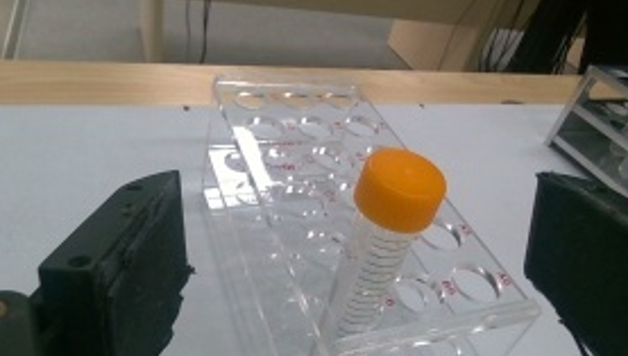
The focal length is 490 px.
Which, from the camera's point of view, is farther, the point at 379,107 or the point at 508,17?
the point at 508,17

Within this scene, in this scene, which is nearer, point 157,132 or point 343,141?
point 343,141

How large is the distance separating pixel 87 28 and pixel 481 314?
2.095 meters

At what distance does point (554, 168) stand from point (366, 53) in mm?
1943

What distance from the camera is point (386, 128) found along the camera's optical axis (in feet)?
0.791

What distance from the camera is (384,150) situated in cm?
12.6

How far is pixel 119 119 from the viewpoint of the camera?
12.56 inches

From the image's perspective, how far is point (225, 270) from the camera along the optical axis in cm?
24.0

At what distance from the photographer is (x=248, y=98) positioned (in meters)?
0.234

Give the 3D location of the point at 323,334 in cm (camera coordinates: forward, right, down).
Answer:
(14.0, 0.3, 4.5)

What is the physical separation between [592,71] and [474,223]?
170 mm

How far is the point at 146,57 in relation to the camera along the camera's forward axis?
1.771 meters

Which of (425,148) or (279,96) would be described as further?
(425,148)

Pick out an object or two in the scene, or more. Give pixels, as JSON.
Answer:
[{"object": "acrylic tube rack", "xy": [427, 325]}]

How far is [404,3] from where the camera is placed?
1.657 meters

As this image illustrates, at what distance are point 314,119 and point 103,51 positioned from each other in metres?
1.800

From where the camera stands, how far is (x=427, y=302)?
0.522 ft

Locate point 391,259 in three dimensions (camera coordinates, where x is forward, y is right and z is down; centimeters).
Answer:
(12.8, 2.0, 2.1)
